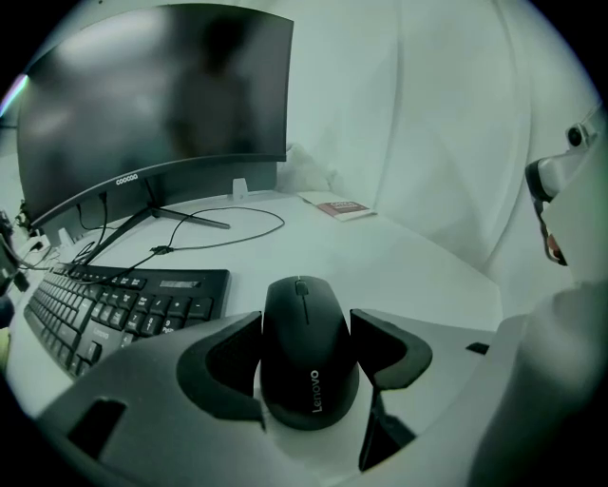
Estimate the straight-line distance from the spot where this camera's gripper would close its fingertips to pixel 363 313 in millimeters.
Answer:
39

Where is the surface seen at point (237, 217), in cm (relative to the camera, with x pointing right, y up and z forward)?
(-13.0, 5.1, 26.2)

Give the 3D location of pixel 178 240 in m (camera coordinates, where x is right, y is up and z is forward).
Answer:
(-0.196, 0.005, 0.180)

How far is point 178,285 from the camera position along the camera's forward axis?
9.8cm

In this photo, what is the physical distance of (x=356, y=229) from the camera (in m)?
0.270

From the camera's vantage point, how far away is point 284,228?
9.55 inches

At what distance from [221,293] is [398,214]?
395 mm

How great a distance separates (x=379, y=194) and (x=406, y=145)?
0.474 feet

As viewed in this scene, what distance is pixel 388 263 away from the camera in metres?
0.190

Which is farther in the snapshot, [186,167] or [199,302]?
[186,167]

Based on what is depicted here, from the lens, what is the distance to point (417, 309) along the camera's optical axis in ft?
0.414

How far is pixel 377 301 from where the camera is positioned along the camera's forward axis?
0.135 metres

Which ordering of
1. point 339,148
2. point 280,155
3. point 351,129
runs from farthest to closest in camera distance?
1. point 339,148
2. point 351,129
3. point 280,155

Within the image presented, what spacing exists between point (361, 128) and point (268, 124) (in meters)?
0.287

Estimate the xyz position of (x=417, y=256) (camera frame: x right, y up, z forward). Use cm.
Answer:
(19.8, -2.3, 21.4)

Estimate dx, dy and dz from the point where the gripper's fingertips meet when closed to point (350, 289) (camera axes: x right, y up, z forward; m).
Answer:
(0.041, 0.004, 0.036)

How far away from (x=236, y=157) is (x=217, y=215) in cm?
11.9

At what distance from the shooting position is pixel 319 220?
286 mm

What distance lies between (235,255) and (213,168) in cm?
25.6

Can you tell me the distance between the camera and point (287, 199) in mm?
382

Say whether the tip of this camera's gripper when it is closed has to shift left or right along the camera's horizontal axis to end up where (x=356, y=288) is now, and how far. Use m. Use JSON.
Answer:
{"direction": "right", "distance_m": 0.049}

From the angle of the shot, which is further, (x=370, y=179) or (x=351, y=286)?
(x=370, y=179)

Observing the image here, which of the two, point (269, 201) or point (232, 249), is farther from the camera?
point (269, 201)

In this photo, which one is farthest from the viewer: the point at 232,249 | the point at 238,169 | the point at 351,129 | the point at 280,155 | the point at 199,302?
the point at 351,129

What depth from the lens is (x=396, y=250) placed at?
0.724 ft

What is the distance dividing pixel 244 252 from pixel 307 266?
0.274 feet

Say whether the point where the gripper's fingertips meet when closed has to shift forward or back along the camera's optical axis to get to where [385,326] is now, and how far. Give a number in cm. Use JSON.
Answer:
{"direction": "back", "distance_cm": 3.5}
